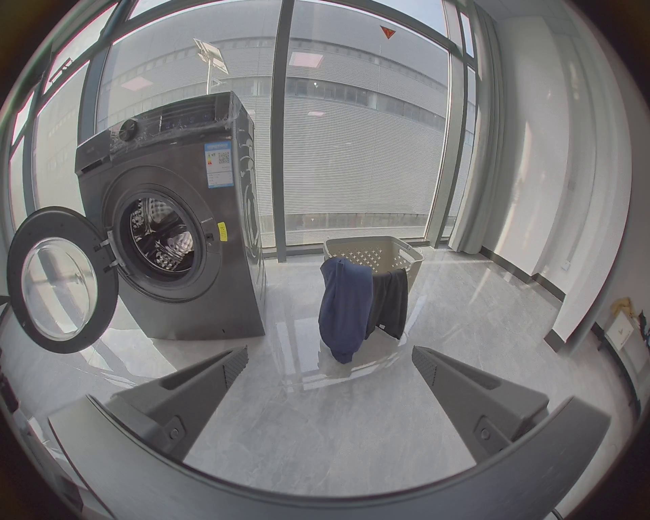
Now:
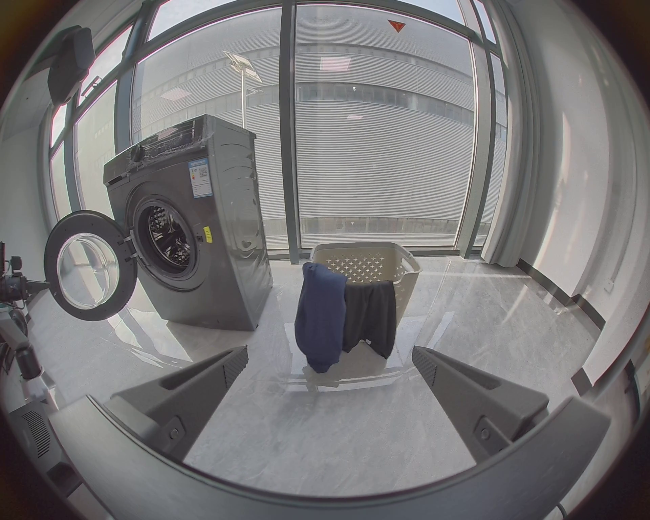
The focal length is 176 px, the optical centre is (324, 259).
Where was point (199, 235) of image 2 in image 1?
[209, 232]
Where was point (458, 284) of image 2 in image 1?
[435, 270]
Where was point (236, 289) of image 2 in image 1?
[250, 292]
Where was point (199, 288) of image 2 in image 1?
[202, 296]
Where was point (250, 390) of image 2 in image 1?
[281, 397]
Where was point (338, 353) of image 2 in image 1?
[360, 341]
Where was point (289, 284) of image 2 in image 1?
[283, 283]
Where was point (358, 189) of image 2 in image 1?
[342, 185]
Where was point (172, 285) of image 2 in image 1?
[164, 296]
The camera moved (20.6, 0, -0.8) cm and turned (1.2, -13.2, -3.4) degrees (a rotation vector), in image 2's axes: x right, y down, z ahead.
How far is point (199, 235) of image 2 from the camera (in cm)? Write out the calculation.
In image 1: (209, 232)
Lens distortion: too large to triangulate
Depth ≈ 50.7 cm
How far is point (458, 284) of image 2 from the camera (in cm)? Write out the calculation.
In image 1: (435, 270)
Lens distortion: too large to triangulate
Depth ≈ 102.7 cm
